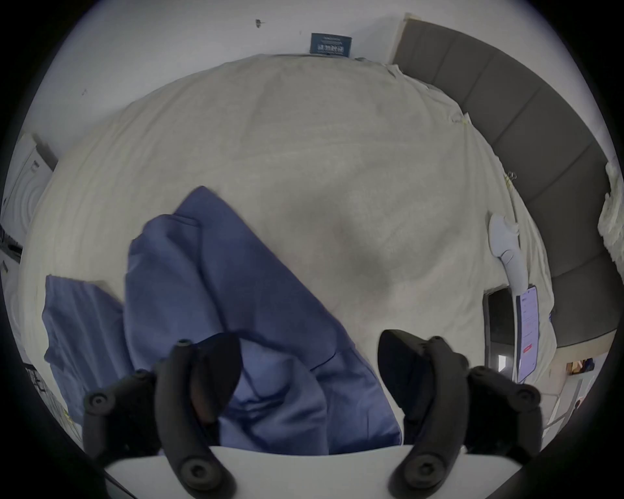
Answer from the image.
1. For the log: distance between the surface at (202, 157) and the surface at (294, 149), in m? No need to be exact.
0.12 m
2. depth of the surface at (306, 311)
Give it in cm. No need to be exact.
15 cm
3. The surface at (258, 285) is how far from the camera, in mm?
150 mm
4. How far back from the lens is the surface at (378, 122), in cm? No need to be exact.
24 cm
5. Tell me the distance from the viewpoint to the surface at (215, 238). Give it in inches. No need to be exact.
6 in
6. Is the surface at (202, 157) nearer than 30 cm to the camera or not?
yes
